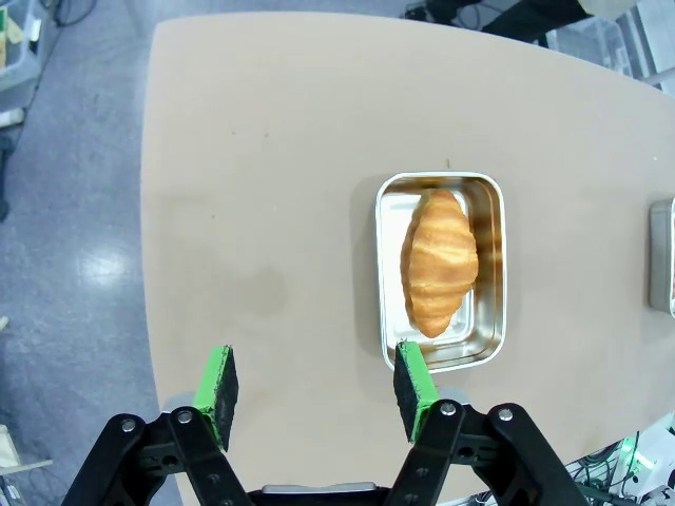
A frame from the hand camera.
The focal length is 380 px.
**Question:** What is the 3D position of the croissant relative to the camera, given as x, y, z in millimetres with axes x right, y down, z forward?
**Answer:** 94, 0, 346

